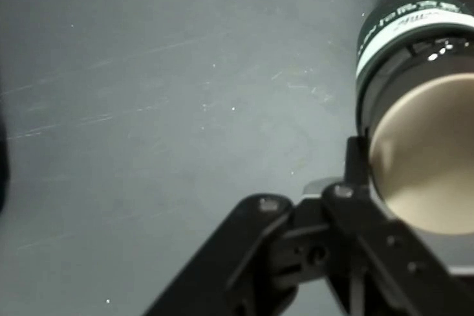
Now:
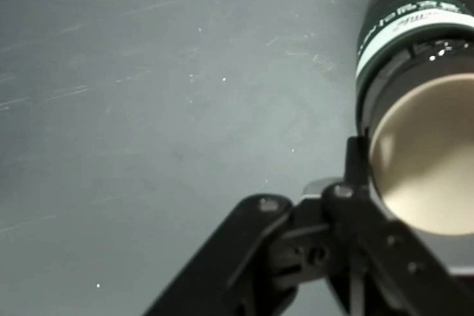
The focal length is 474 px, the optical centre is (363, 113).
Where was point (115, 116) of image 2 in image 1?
[134, 141]
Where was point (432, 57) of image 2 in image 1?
moved
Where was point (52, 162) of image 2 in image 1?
[75, 183]
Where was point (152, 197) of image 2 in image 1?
[163, 216]
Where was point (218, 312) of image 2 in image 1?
on the gripper
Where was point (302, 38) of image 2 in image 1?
[302, 73]
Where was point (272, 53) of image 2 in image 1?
[276, 86]
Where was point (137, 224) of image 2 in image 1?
[148, 241]
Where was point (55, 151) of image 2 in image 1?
[78, 173]
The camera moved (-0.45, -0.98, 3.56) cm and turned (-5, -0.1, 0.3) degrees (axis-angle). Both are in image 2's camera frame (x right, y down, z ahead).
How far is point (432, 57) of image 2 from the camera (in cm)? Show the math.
Same point in image 1: it moved, so can't triangulate
Estimated depth ~ 15.6 cm
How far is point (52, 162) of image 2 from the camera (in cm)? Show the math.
Same point in image 1: (75, 183)
Lens distortion: small
With the camera's turn undone = (75, 183) rotated by (5, 0.1, -0.3) degrees = (79, 143)
Disparity in x = 79 - 52 = 27 px
Pixels from centre = 79 - 363 = -284 px
Depth = (focal length * move right - pixels from centre * move ahead) / disparity = (474 * (-0.45) - (-284) * 3.56) / 27 = (-213.3 - (-1011.04)) / 27 = 797.74 / 27 = 29.5 cm
